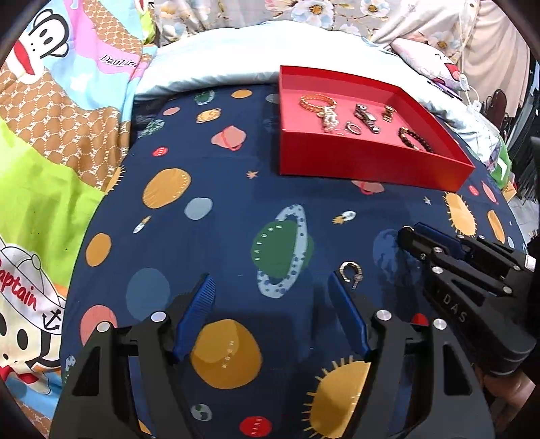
The camera's distance to the spot at pixel (393,211) comes out to one hundred seventy-four millimetres.
The spot at pixel (346,347) is at a depth of one hundred twelve millimetres.
As far as I can tell, the spot at pixel (121,330) is sixty-three millimetres from the camera.
The estimated distance from the spot at pixel (297,139) to the spot at pixel (393,211) is one hundred thirteen millimetres.
The vector from the spot at pixel (346,347) to the spot at pixel (271,352) has a length of fifty millimetres.
In terms of distance to the camera, between the spot at pixel (297,139) and the spot at pixel (138,311) the larger belongs to the spot at pixel (297,139).
The spot at pixel (433,111) sits three hundred forty-three millimetres from the camera.
Measured point to point, the spot at pixel (433,111) and the spot at pixel (138,311) are six hundred forty-four millimetres apart.
